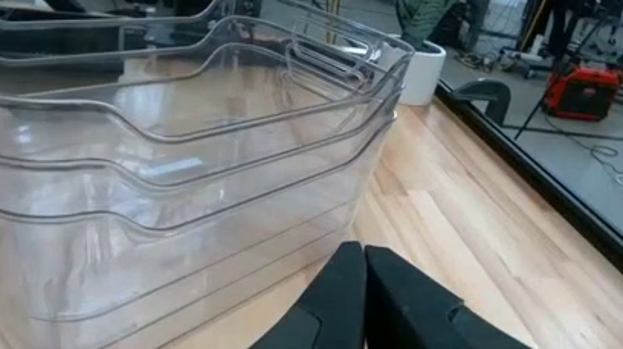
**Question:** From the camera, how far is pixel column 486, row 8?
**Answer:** 4.85 m

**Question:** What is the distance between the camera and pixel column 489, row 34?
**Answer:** 4.90 m

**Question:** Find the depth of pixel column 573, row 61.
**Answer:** 4.24 m

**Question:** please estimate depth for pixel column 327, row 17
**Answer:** 0.37 m

